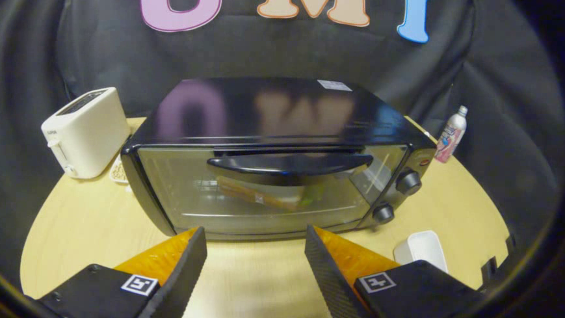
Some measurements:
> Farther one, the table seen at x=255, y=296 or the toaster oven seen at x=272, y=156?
The table
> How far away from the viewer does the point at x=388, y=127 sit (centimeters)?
22 centimeters
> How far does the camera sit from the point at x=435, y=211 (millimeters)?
374 millimeters
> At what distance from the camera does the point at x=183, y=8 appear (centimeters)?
41 centimeters
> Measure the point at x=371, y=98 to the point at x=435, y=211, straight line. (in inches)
13 inches
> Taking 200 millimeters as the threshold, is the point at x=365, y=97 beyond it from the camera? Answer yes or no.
Yes
